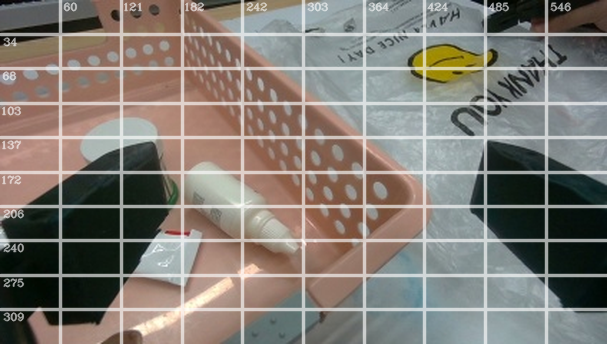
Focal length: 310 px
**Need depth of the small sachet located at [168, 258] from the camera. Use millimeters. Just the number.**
177

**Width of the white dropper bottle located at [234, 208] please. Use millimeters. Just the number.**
30

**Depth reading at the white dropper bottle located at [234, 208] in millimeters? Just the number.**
179

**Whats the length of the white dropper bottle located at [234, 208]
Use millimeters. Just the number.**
83

